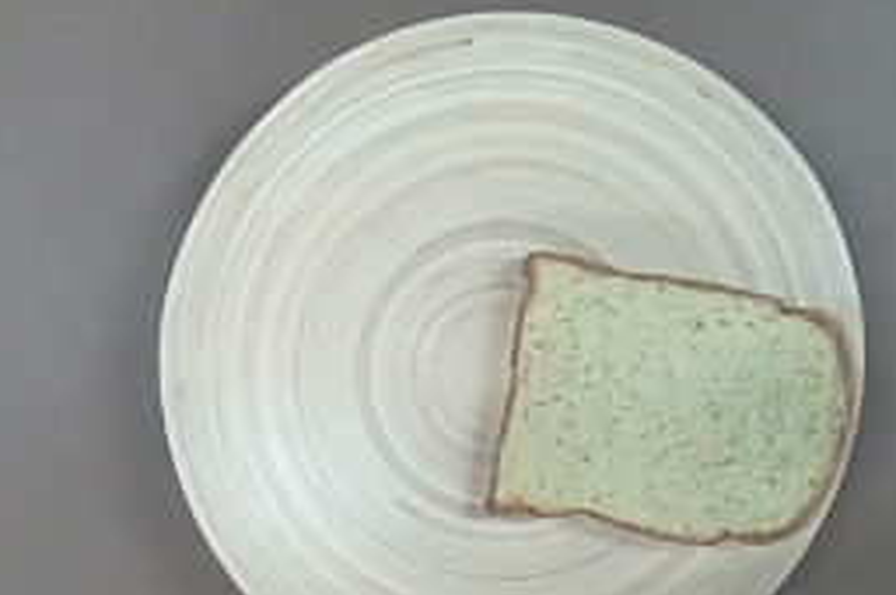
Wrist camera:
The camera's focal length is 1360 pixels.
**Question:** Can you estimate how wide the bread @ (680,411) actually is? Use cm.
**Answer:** Probably around 14.2 centimeters.

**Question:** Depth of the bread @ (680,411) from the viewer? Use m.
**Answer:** Roughly 0.584 meters from the viewpoint.

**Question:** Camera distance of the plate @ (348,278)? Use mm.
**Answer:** Roughly 609 millimeters.

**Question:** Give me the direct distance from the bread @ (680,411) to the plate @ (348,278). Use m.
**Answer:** Somewhere around 0.157 meters.

